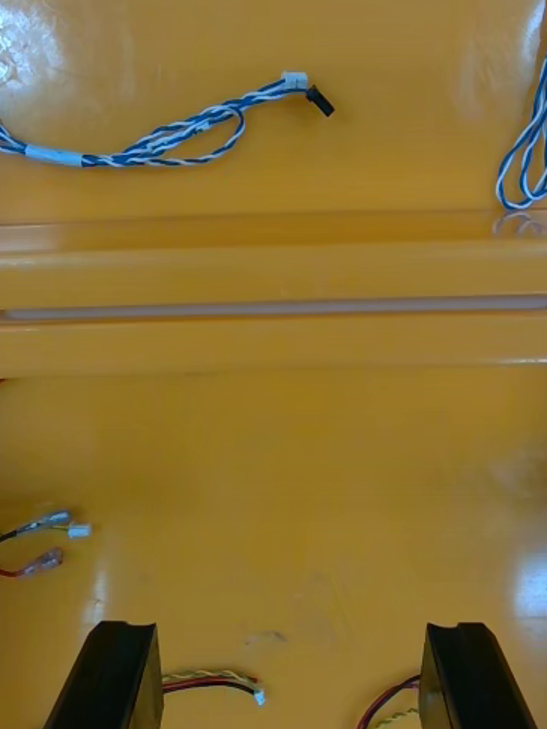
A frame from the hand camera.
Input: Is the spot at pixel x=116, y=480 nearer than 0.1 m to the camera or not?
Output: Nope
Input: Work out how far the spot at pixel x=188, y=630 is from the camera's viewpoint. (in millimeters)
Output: Maybe 266 mm.
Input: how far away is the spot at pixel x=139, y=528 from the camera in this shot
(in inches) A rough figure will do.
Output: Its depth is about 10 in.
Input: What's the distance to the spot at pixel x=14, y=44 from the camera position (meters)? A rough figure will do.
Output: Approximately 0.20 m.
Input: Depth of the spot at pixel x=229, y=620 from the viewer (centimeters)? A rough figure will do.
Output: Somewhere near 26 cm.
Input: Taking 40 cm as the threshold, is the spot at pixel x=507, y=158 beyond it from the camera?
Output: Nope
